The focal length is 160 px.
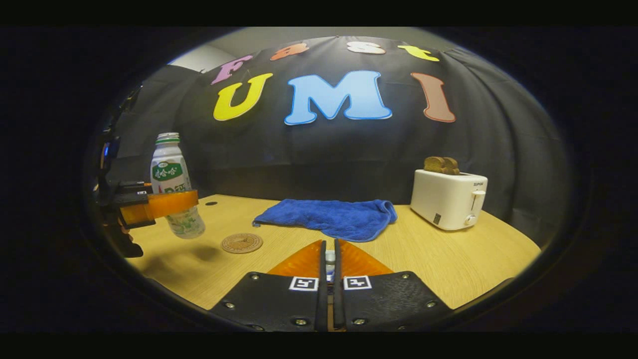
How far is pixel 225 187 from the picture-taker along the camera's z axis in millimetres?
745

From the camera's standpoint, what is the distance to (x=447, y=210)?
0.858 feet

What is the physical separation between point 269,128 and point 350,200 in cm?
44.2

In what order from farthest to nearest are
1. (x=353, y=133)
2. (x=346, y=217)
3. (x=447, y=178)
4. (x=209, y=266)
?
(x=353, y=133) > (x=346, y=217) > (x=447, y=178) > (x=209, y=266)

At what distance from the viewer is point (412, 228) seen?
1.132 ft

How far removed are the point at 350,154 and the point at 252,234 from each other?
409 millimetres

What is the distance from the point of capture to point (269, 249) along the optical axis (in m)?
0.30

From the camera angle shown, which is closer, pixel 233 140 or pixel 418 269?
pixel 418 269

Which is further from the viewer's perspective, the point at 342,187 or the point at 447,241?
the point at 342,187

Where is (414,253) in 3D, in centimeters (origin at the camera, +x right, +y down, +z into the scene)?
(18.1, 11.8, 23.9)

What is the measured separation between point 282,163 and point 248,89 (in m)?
0.45

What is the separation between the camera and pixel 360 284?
0.223 feet

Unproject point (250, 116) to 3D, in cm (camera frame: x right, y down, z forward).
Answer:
(-27.4, -38.5, 59.3)

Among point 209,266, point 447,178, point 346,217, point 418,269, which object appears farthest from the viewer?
point 346,217

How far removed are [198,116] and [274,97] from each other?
500 millimetres

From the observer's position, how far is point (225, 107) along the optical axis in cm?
60.8

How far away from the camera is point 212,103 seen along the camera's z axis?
61.4 cm

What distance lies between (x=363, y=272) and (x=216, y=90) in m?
1.03

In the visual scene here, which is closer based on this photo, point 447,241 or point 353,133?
point 447,241

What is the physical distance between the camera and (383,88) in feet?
1.34

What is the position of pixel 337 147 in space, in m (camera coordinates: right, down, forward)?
(0.078, -0.183, 0.533)

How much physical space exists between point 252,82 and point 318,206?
0.69m

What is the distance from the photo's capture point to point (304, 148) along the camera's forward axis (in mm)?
571
